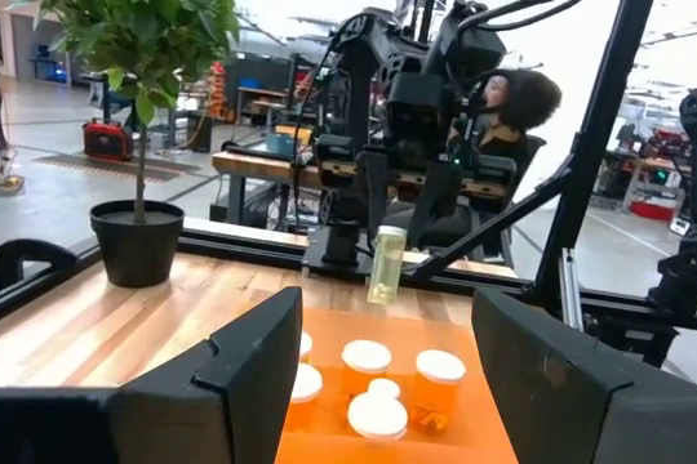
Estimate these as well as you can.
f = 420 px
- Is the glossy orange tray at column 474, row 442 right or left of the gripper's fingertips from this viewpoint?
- right
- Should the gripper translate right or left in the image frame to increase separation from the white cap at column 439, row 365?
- left
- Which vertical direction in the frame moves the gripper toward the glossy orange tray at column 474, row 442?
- down
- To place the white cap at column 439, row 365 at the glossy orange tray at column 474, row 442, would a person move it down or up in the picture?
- down
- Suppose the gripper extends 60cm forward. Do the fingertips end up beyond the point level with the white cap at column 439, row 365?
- yep
